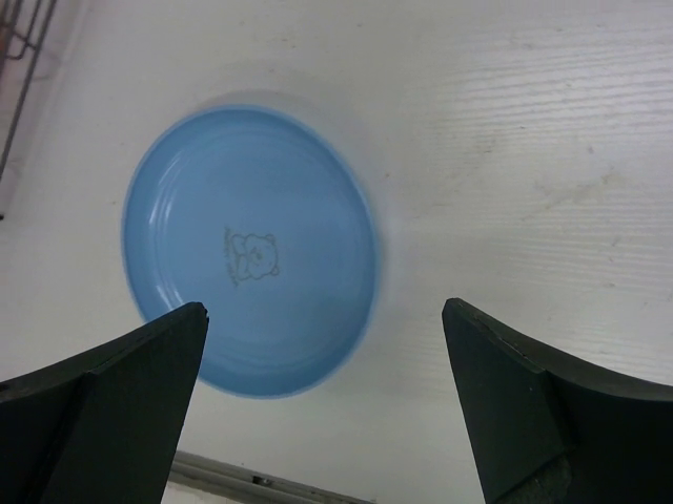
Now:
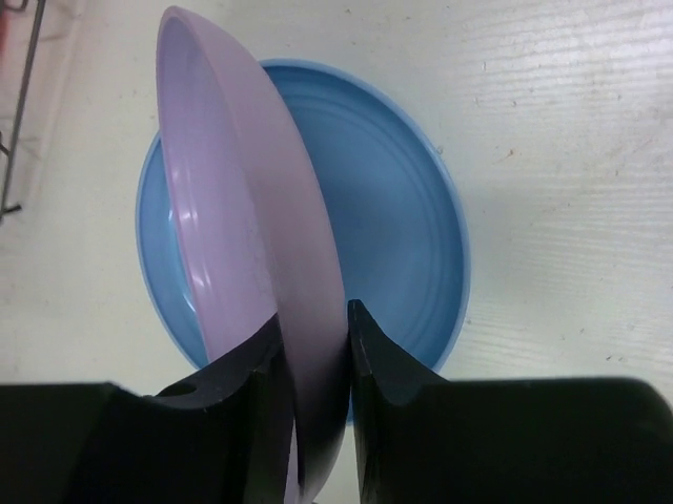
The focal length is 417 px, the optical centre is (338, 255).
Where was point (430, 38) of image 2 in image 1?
[328, 93]
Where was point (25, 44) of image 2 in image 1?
[19, 82]
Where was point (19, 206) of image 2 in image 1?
[2, 216]
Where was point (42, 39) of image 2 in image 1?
[34, 79]
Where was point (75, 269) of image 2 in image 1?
[48, 270]
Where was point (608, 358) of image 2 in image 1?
hidden
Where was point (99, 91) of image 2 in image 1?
[79, 122]
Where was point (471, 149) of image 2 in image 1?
[359, 172]
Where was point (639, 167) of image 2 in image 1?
[468, 186]
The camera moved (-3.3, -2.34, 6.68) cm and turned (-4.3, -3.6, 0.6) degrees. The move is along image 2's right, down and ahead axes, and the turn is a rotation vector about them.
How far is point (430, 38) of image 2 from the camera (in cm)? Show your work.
Same point in image 1: (328, 93)
Lens distortion: small
Corrected for the turn = (328, 93) rotated by (4.3, 3.6, -0.6) degrees = (352, 56)
Parallax in x = 352 - 430 = -78 px
Pixels from centre = 352 - 338 = 14 px
Depth = (focal length * move right - pixels from centre * move ahead) / parallax = (417 * (-3.3) - 14 * 6.68) / (-78) = (-1376.1 - 93.52) / (-78) = -1469.62 / (-78) = 18.8 cm
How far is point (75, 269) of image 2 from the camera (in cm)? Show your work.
Same point in image 1: (48, 270)
Lens distortion: small
Corrected for the turn = (48, 270) rotated by (4.3, 3.6, -0.6) degrees = (85, 241)
Parallax in y = 241 - 269 = -28 px
Pixels from centre = 241 - 255 = -14 px
Depth = (focal length * move down - pixels from centre * move ahead) / parallax = (417 * (-2.34) - (-14) * 6.68) / (-28) = (-975.78 - (-93.52)) / (-28) = -882.26 / (-28) = 31.5 cm
